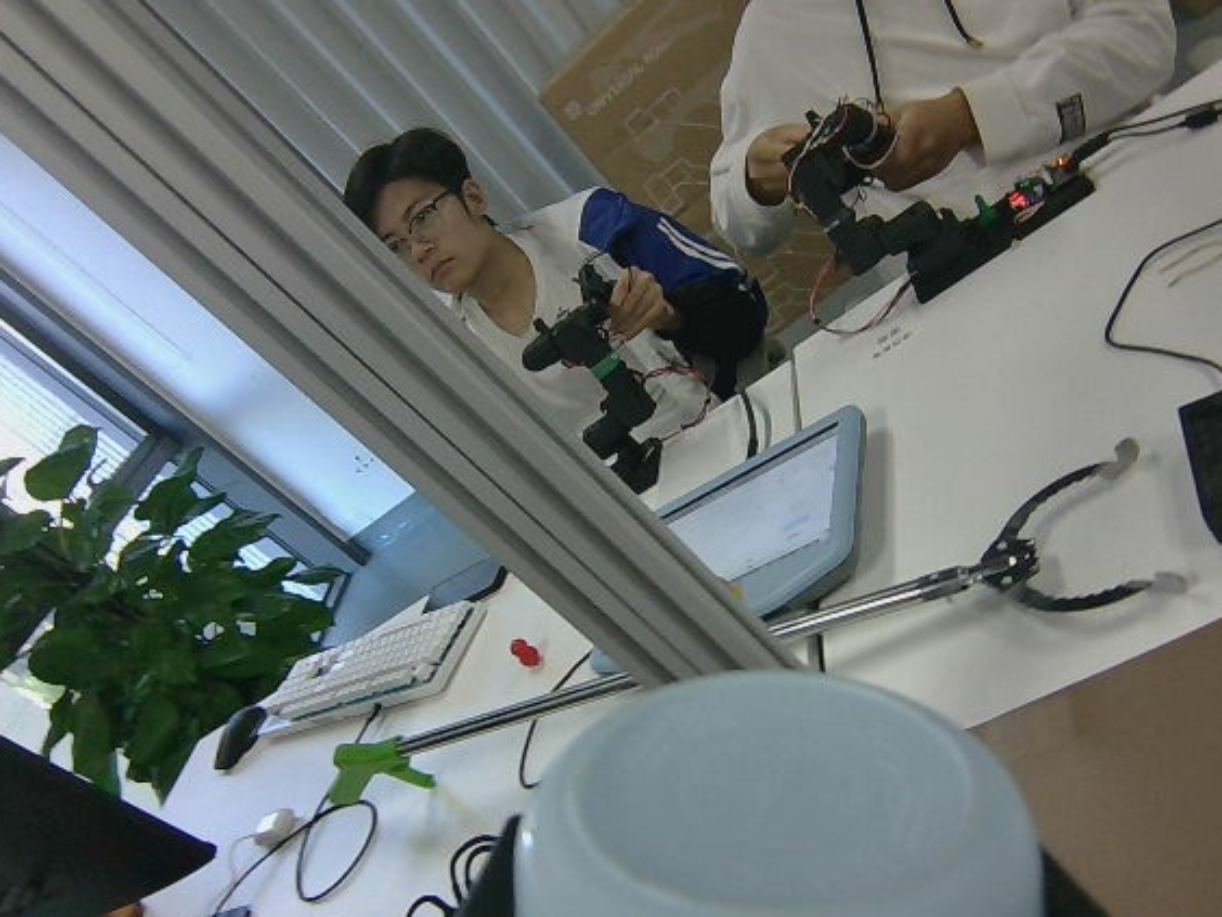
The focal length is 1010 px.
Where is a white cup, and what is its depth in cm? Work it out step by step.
Pixel: (763, 842)
Opposite edges: (518, 843), (1036, 843)
Span in the image = 1036 − 518 = 518 px
Real span ≈ 5.9 cm
Depth = focal length × real span / span in the image = 1010 × 5.9 / 518 = 11.5 cm
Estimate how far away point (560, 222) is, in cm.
157.8
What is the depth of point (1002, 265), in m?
1.006
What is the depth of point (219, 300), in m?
0.385
